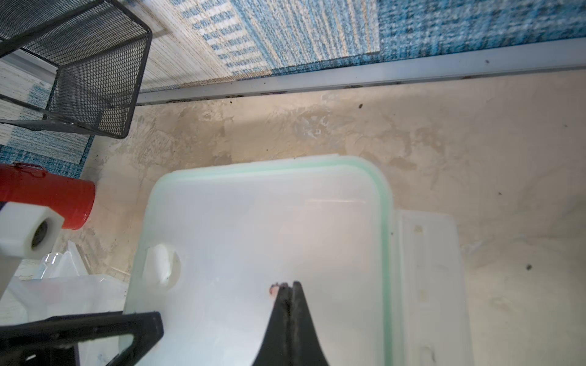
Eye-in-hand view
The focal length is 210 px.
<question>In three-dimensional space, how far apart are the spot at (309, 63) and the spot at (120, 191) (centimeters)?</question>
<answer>Approximately 37.1 centimeters</answer>
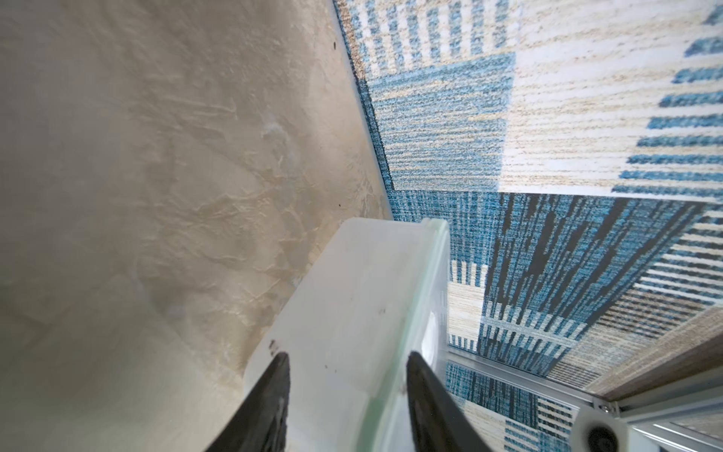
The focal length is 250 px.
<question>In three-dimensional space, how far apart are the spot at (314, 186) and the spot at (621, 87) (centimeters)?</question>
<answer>Approximately 19.9 centimeters</answer>
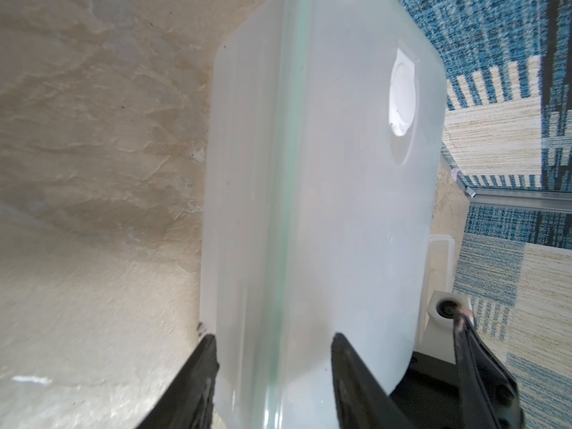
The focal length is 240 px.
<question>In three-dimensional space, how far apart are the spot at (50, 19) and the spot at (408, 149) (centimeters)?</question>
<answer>Approximately 16.9 centimeters</answer>
